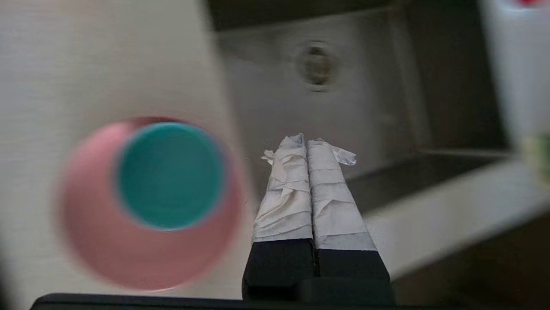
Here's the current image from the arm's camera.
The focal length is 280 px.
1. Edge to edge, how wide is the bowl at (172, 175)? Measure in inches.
around 4 in
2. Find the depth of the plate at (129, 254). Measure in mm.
around 317 mm
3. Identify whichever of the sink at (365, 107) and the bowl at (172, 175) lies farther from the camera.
the sink
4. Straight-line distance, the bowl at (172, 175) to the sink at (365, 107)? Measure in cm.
around 51 cm
